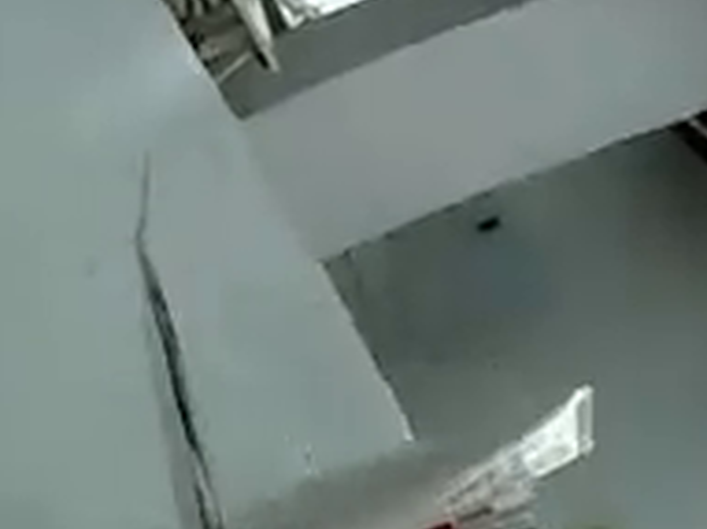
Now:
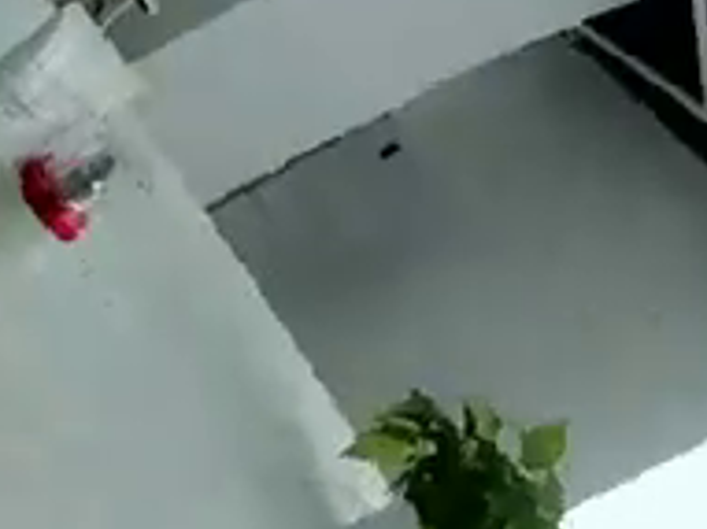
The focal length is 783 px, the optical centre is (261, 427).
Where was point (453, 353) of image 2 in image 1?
hidden
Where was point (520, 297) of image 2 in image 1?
[613, 390]
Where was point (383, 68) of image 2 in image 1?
[495, 146]
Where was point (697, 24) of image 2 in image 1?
out of view
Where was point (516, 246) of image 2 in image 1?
[611, 335]
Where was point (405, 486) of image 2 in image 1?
out of view
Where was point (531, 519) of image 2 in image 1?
out of view
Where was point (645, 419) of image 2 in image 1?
out of view
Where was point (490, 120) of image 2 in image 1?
[590, 200]
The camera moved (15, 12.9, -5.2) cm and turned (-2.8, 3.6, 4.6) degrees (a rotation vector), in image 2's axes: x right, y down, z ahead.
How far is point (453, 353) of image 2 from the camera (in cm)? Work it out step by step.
Match in image 1: hidden, so can't triangulate
Depth by eye ~ 300.5 cm
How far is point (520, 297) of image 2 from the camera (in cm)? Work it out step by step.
Match in image 1: (613, 390)
Lens distortion: too large to triangulate
Depth by eye ~ 299.0 cm
